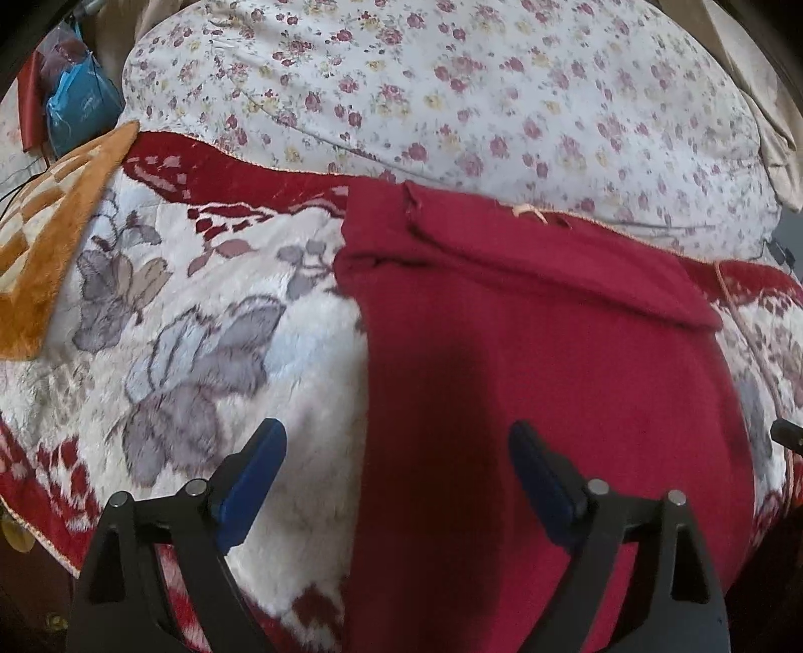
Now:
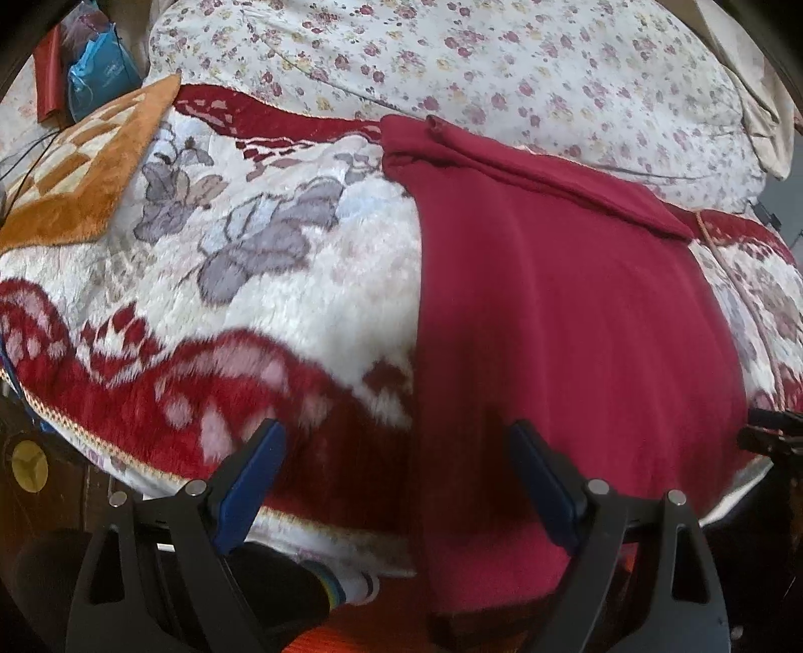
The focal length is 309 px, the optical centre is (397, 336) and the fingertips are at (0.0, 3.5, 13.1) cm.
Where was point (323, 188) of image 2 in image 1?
[250, 323]
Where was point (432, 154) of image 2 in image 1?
[401, 255]
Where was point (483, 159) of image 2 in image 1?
[467, 256]
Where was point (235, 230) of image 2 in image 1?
[158, 372]
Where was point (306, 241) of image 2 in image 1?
[220, 427]
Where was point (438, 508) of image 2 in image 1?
out of view
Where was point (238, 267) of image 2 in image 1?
[155, 442]
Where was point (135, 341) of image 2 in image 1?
[80, 492]
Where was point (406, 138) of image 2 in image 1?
[371, 229]
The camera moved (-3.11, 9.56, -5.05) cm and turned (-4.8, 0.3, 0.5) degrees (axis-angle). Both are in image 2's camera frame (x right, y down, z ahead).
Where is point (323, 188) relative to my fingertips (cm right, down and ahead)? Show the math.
Same point in image 1: (250, 323)
Lens distortion: too large to triangulate
Estimated depth ≈ 22.0 cm
Right of the camera ≈ -5.8 cm
Down from the camera ≈ -11.7 cm
Offset = (right, down, depth) - fingertips = (-5.8, -11.7, 22.0) - (0.0, 3.5, 13.1) = (-5.8, -15.2, 8.9) cm
Between the fingers? no
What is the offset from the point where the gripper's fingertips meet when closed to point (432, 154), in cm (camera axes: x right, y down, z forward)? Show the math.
Same point in image 1: (401, 255)
Lens distortion: too large to triangulate
Estimated depth ≈ 24.6 cm
Right of the camera ≈ 3.2 cm
Down from the camera ≈ -16.6 cm
Offset = (right, down, depth) - fingertips = (3.2, -16.6, 24.6) - (0.0, 3.5, 13.1) = (3.2, -20.1, 11.5) cm
Between the fingers? no
